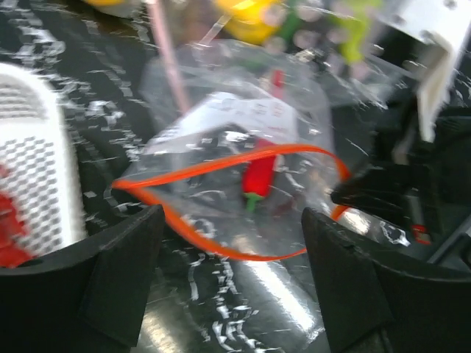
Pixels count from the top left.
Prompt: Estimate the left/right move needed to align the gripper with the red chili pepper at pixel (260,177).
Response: Right 28 mm.

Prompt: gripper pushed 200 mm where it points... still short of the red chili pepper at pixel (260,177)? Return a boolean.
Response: False

